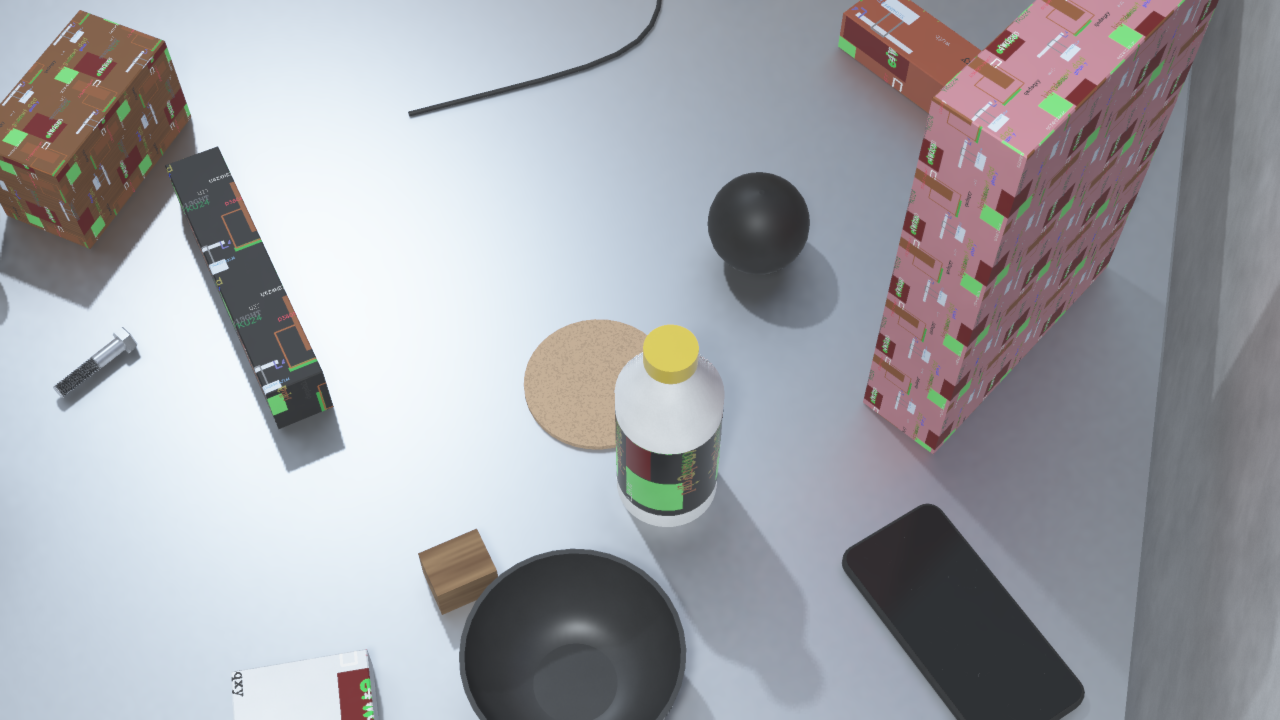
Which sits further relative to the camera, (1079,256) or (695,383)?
(1079,256)

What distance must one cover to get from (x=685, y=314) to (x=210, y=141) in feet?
1.183

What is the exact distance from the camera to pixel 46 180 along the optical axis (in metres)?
1.063

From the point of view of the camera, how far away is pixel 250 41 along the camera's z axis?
1.218 meters

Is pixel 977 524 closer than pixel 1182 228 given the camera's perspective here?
Yes

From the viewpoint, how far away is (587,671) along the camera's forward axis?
3.152ft

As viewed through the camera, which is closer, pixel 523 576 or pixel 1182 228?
pixel 523 576

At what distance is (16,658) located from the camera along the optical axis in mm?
969

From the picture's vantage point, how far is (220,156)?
110.7 cm

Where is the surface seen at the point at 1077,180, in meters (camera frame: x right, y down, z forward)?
(0.235, -0.096, 0.896)

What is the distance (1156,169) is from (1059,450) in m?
0.241

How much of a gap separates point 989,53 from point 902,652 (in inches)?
13.95

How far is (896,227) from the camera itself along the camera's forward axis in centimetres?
113.1

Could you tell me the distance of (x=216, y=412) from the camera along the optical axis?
1055 mm

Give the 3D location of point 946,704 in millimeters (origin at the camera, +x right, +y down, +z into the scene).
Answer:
(175, 196, 951)

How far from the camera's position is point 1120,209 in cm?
103.2

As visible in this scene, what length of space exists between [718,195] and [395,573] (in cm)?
31.7

